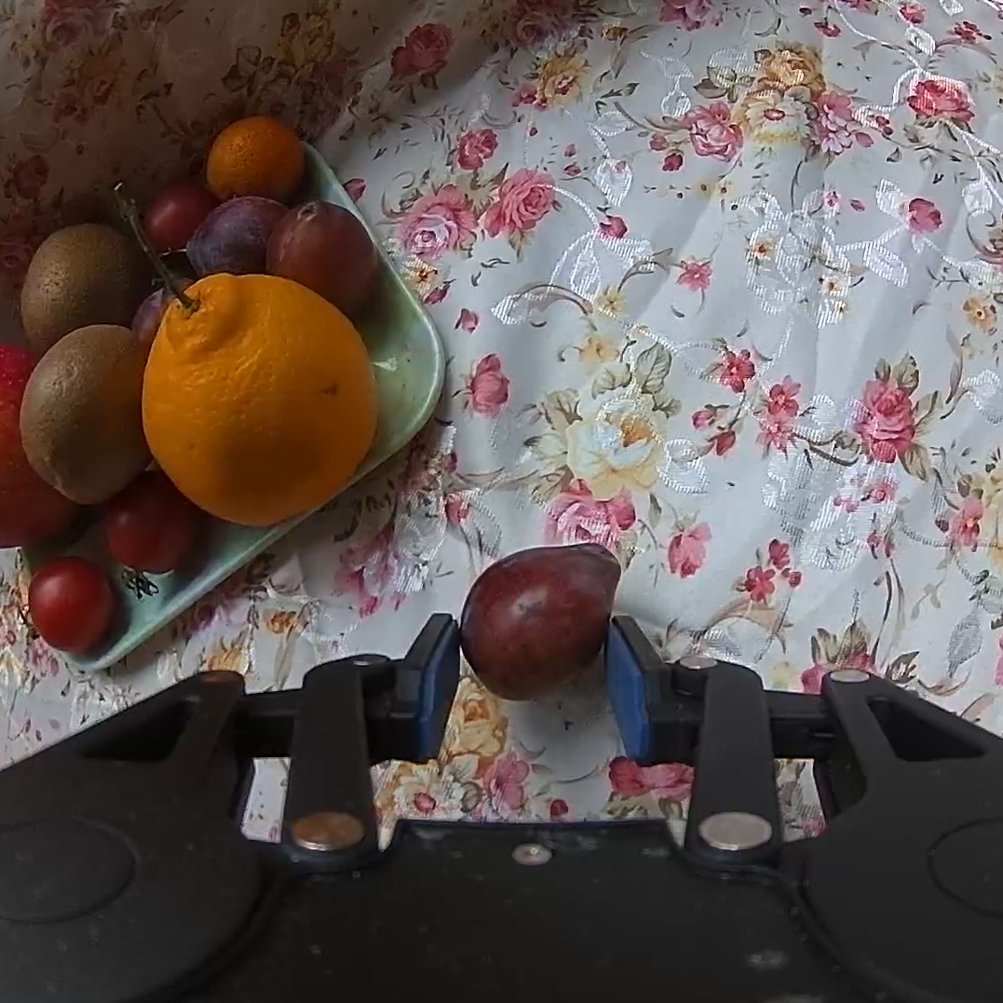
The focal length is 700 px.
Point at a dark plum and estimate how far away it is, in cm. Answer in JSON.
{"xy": [538, 616], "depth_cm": 13.1}
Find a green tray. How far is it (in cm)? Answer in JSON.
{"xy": [414, 352], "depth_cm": 20.9}
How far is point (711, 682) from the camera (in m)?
0.090
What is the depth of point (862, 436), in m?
0.183
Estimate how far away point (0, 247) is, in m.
0.202
